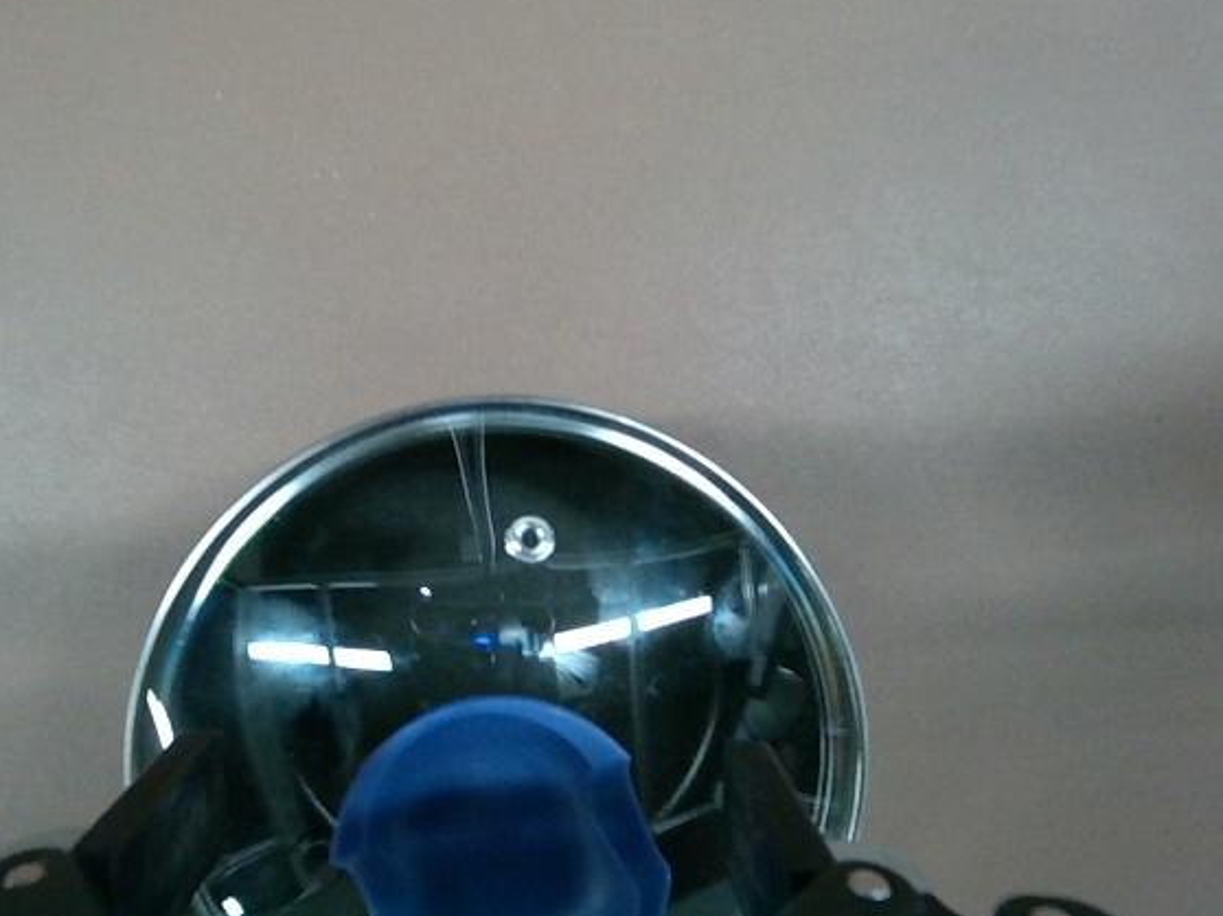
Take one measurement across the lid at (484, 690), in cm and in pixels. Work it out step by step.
True size ≈ 16.5 cm
Edge pixels: (134, 693), (857, 688)
Size in pixels = √((857 − 134)² + (693 − 688)²) = 723 px
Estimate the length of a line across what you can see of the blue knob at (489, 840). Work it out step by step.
True size ≈ 5.5 cm
Edge pixels: (334, 840), (652, 840)
Size in pixels = 652 − 334 = 318 px
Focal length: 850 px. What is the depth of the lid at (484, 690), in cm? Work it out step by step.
Depth = focal length × true size / size in pixels = 850 × 16.5 / 723 = 19.4 cm
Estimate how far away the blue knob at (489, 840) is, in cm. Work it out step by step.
Depth = focal length × true size / size in pixels = 850 × 5.5 / 318 = 14.7 cm
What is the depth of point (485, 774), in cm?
14.8
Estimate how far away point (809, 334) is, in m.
0.28
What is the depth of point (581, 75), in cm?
27.8
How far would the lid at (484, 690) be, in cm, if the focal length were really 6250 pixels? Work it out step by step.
Depth = focal length × true size / size in pixels = 6250 × 16.5 / 723 = 142.6 cm
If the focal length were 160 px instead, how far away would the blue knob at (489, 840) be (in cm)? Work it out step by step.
Depth = focal length × true size / size in pixels = 160 × 5.5 / 318 = 2.8 cm
